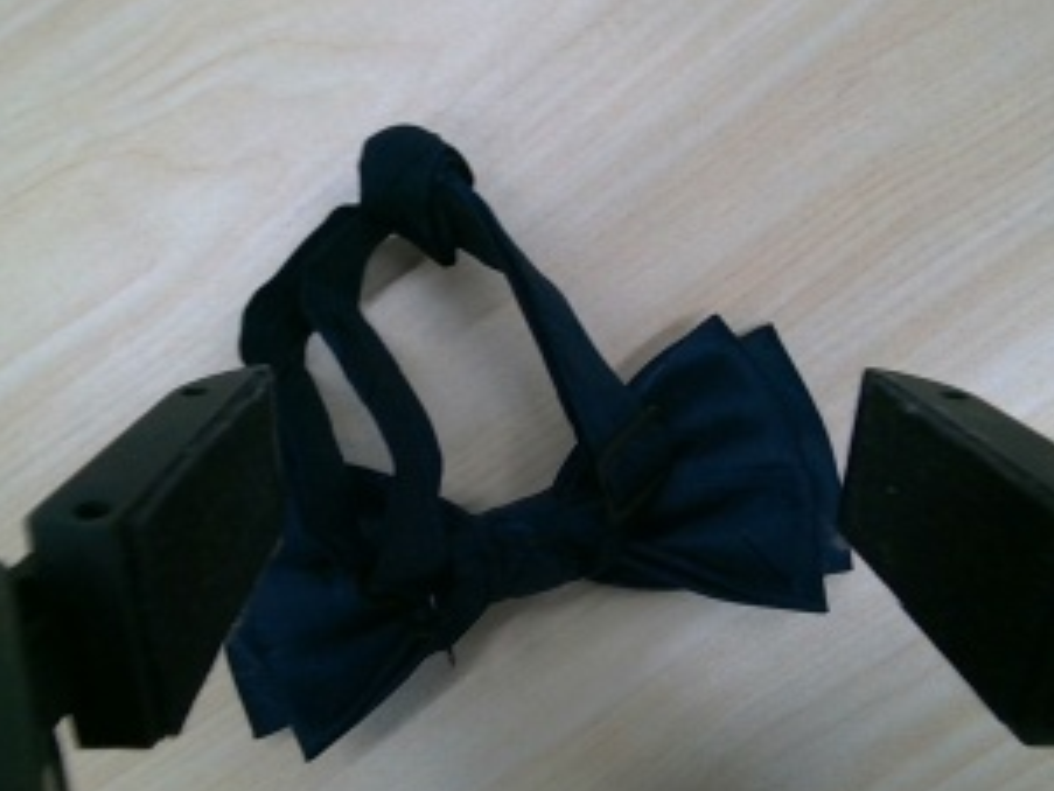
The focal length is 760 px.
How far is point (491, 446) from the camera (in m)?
0.149
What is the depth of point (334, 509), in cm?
13.0
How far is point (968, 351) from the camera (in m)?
0.147
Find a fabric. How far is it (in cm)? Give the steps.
Location: (688, 502)
Endpoints: (407, 127), (539, 588)
Span in pixels = √((539 − 407)² + (588 − 127)²) = 480 px
Actual span ≈ 8.6 cm
Depth = focal length × actual span / span in pixels = 760 × 8.6 / 480 = 13.6 cm
